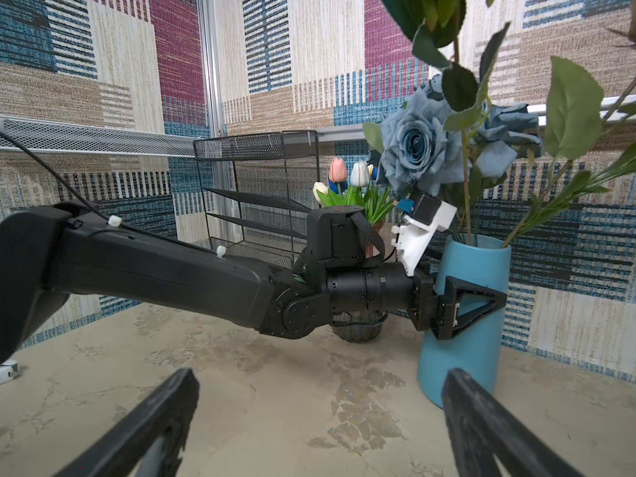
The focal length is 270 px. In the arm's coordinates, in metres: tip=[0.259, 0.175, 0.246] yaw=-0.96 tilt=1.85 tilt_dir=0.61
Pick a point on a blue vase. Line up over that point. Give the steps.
Blue vase: pixel (478, 264)
Spot straight below the gripper: below the image
Offset right in the image ≈ 0.185 m
Offset up in the image ≈ 0.217 m
Image right, in the arm's axes = (cos(yaw), sin(yaw)) = (cos(-0.96), sin(-0.96)) = (0.574, -0.819)
Image up, in the arm's axes = (-sin(yaw), cos(yaw)) = (0.819, 0.574)
Move = offset right × image right + offset up × image up = 0.185 × (0.574, -0.819) + 0.217 × (0.819, 0.574) = (0.284, -0.027) m
Goal = tip + move = (0.259, 0.175) + (0.284, -0.027) = (0.543, 0.148) m
Length of the move = √(0.284² + (-0.027)²) = 0.285 m
Lined up before moving (within 0.02 m)? 0.285 ≥ 0.02, so no
